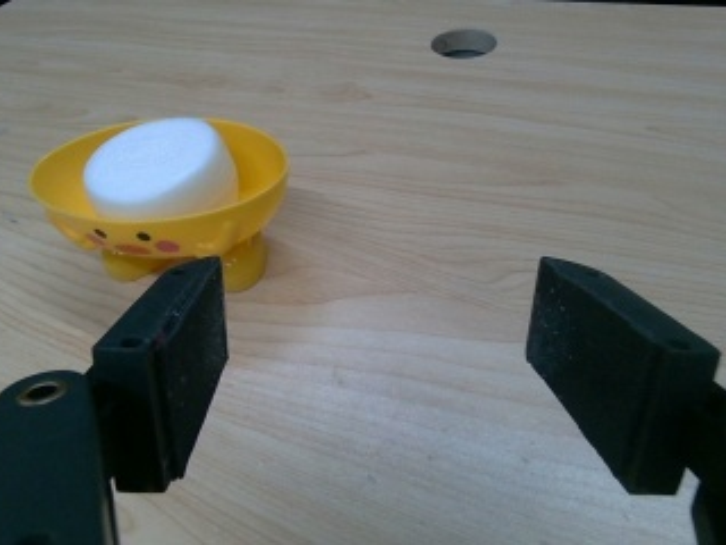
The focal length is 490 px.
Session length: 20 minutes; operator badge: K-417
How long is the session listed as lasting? The session is listed as lasting 20 minutes.
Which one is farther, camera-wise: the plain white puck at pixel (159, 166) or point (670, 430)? The plain white puck at pixel (159, 166).
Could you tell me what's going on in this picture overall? A little yellow dish with a cartoon face and short feet sits on a table with a wood-grain top, holding a smooth, rounded white object. Two gripper jaws are open in the foreground, and there is a round hole in the tabletop further back.
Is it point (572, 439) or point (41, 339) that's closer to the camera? Point (572, 439).
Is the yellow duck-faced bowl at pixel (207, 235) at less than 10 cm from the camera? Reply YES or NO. NO.
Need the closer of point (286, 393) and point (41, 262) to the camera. Point (286, 393).
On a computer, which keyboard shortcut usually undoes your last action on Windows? Ctrl+Z
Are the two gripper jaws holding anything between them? No, there is nothing between the jaws.
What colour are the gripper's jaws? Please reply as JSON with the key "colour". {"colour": "black"}
